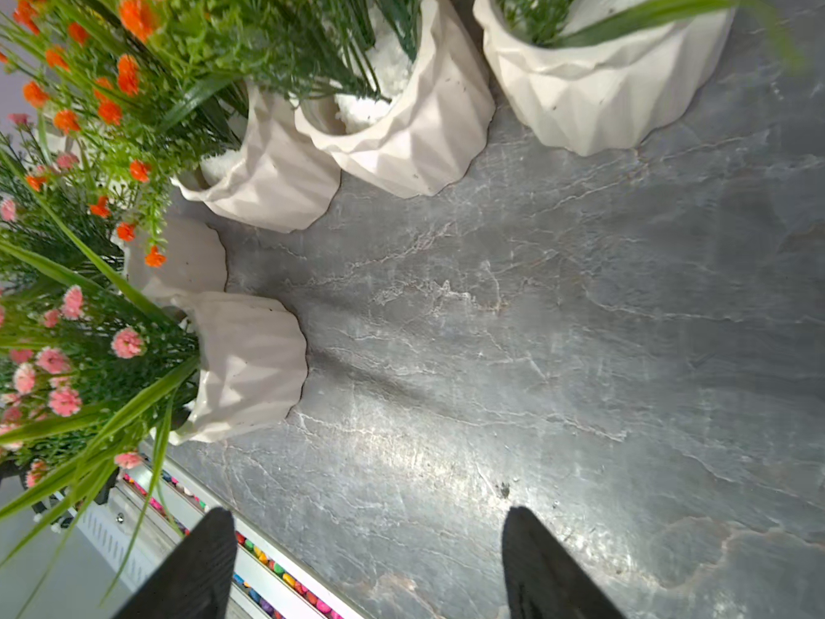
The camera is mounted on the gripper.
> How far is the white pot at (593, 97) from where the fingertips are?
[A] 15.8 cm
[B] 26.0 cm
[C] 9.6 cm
A
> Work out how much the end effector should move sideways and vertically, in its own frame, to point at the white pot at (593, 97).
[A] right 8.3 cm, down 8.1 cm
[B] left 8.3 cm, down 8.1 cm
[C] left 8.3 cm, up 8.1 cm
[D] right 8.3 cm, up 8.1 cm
D
